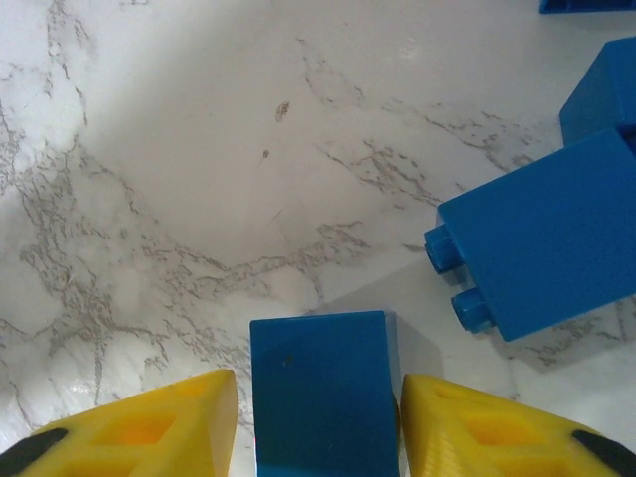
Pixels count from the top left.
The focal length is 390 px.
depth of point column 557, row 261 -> 7.7 centimeters.
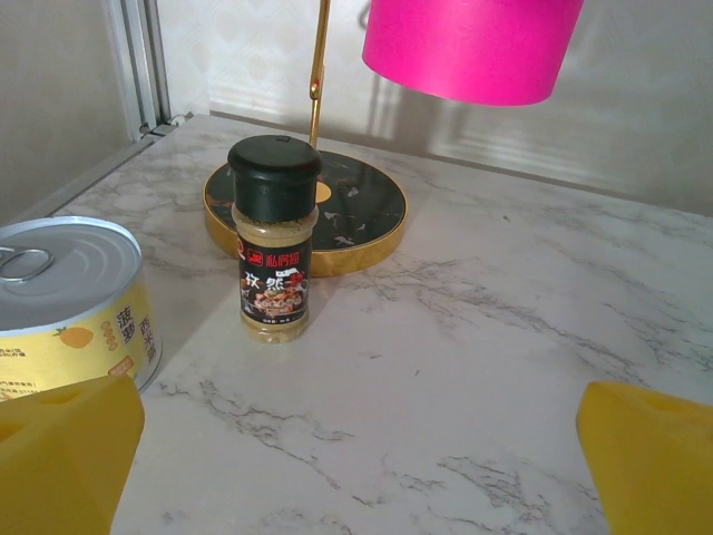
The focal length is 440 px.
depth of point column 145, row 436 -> 19.2 centimeters.
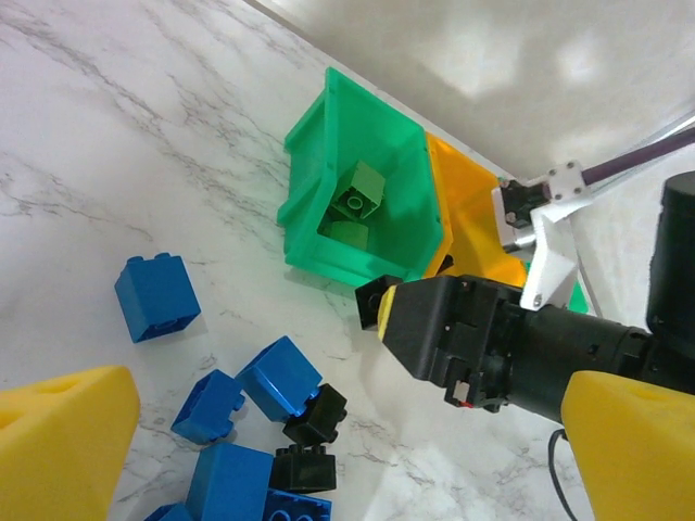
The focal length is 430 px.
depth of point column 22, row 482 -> 6.1 centimeters.
